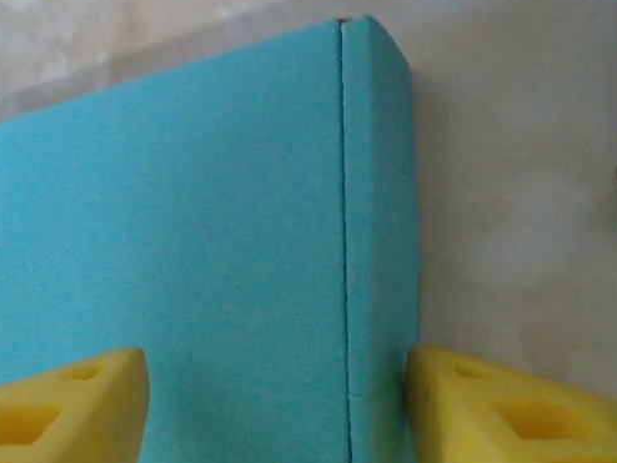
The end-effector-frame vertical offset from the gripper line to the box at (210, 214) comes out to 22 millimetres up.
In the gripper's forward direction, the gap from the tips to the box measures 22 millimetres.
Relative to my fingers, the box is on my left.
